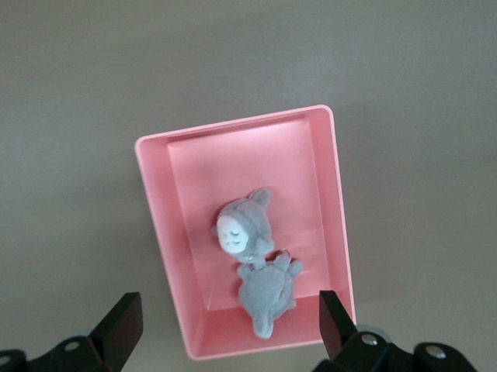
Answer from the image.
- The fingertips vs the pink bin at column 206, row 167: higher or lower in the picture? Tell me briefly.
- In the picture, the fingertips appear lower than the pink bin at column 206, row 167.
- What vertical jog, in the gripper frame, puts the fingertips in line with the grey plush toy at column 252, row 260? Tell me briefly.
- Go 7.8 cm down.
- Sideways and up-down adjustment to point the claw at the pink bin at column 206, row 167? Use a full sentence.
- In the wrist camera view, aligning the jaws with the pink bin at column 206, row 167 takes a move of 5.5 cm left and 5.5 cm up.
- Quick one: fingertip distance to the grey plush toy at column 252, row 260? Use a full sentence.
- The Euclidean distance from the gripper fingertips to the grey plush toy at column 252, row 260 is 28.0 cm.
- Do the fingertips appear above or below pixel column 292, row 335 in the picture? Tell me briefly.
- The fingertips appear above pixel column 292, row 335 in the picture.
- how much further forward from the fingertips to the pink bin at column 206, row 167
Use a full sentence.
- The axial distance from the jaws to the pink bin at column 206, row 167 is 31.4 cm.
